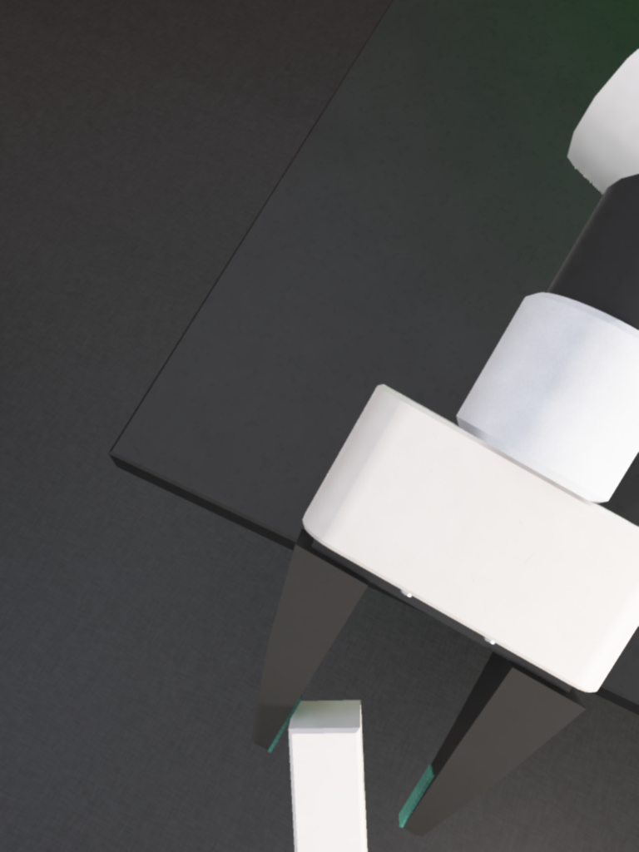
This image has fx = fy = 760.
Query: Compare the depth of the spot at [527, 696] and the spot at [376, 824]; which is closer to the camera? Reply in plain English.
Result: The spot at [527, 696] is in front.
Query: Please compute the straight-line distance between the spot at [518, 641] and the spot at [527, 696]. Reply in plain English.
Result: I get 0.025 m.
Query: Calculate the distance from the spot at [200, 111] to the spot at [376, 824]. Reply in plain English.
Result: Just about 1.371 m.
